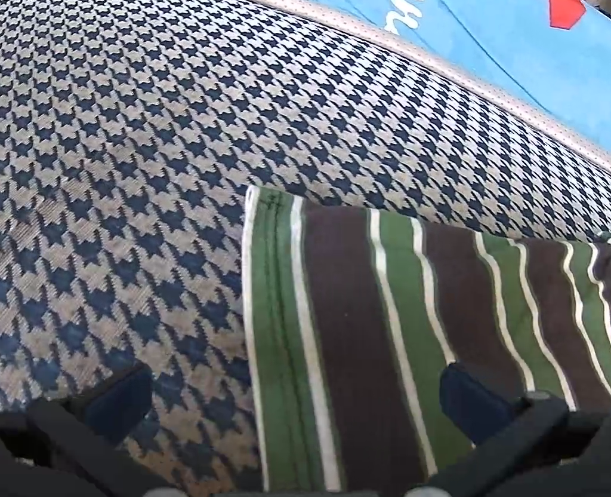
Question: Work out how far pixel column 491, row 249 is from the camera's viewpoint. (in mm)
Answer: 279 mm from the camera.

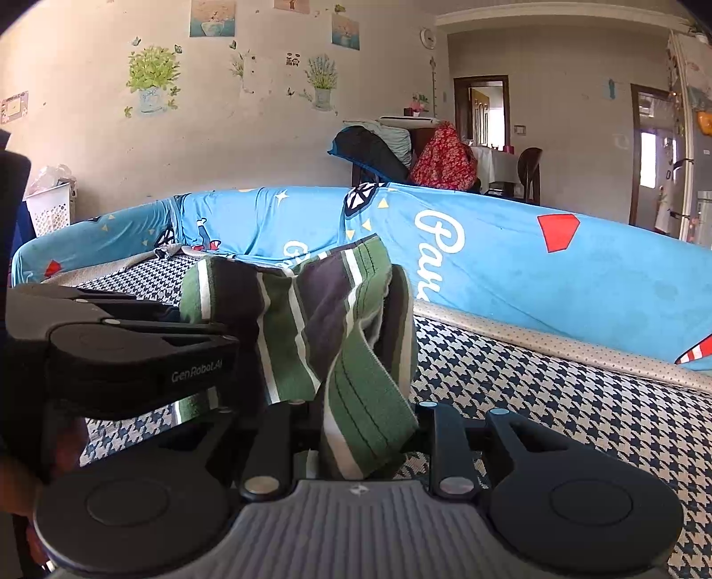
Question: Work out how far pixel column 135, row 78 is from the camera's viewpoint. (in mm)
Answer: 1149 mm from the camera.

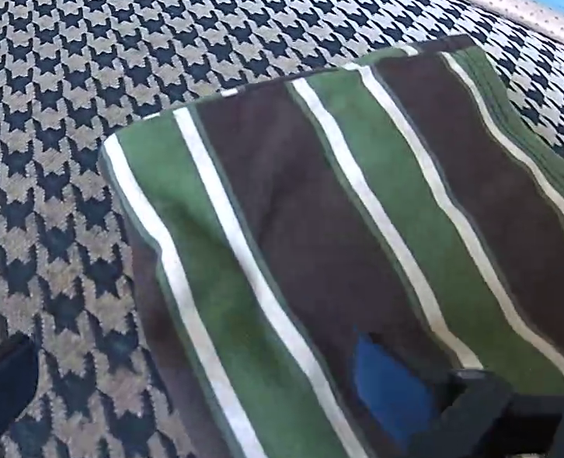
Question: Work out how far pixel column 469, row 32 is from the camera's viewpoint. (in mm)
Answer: 375 mm from the camera.

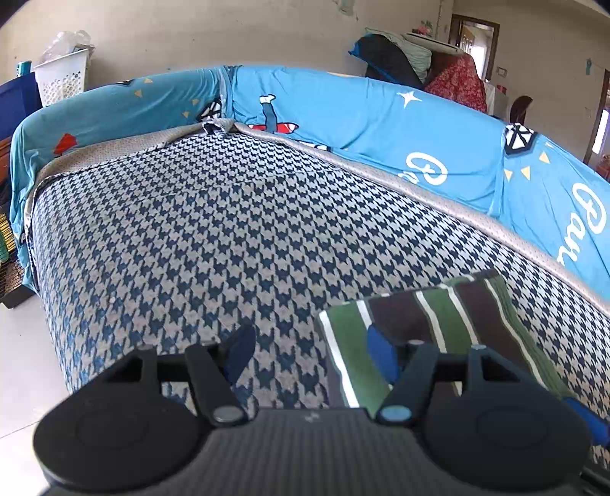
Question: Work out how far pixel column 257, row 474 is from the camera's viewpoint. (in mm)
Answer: 40 mm from the camera.

